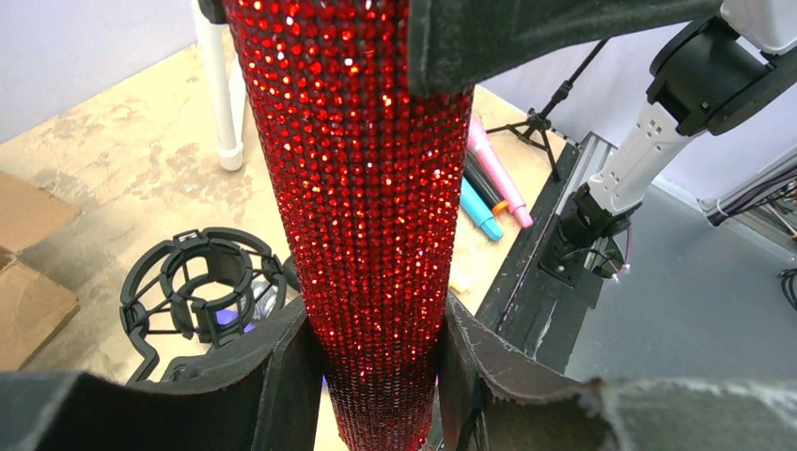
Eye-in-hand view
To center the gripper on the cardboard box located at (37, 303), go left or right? Left
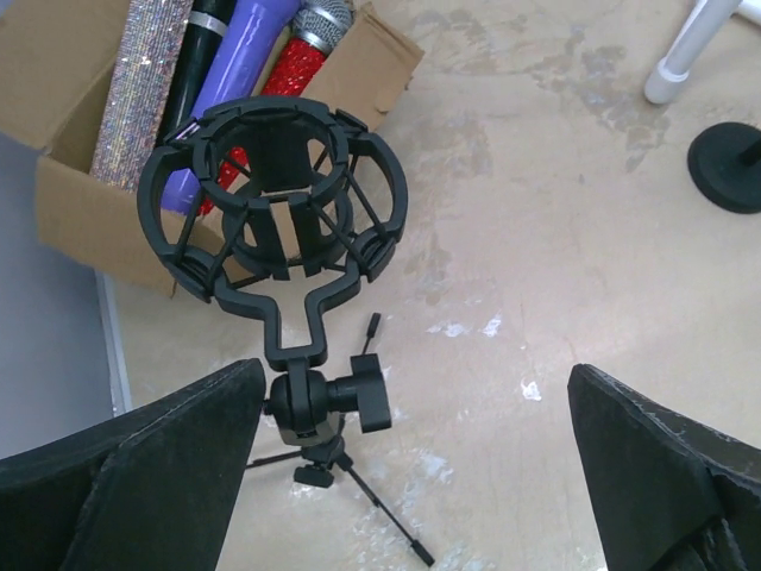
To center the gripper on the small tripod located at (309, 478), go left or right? Left
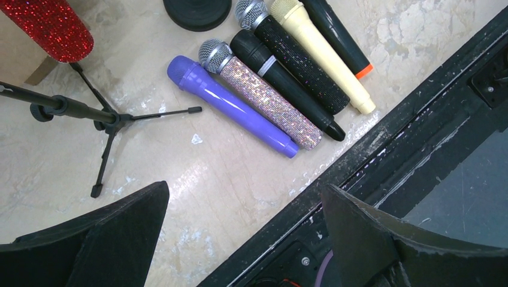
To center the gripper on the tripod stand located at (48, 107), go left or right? Left
